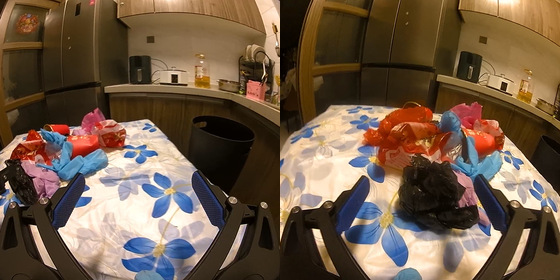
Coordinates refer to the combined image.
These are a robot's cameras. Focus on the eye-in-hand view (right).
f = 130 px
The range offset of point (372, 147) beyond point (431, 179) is 5 inches.
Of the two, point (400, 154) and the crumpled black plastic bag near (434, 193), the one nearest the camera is the crumpled black plastic bag near (434, 193).
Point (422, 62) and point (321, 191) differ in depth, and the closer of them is point (321, 191).
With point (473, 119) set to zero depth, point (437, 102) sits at 26 inches.
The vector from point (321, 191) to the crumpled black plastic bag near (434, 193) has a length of 6 inches.
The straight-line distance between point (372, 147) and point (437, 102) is 34 inches.
